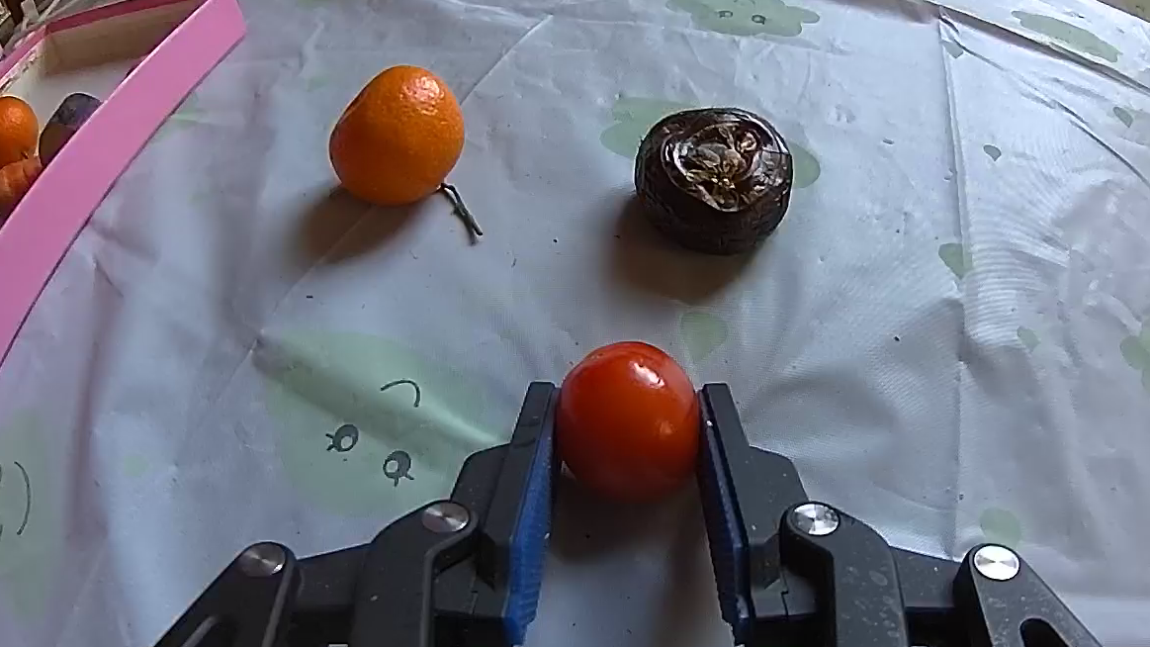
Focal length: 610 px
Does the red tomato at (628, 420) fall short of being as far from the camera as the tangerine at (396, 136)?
yes

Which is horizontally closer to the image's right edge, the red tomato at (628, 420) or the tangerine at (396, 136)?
the red tomato

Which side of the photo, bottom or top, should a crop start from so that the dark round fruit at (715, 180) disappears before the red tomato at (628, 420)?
top

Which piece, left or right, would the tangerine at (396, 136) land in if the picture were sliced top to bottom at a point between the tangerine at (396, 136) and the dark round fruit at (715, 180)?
left

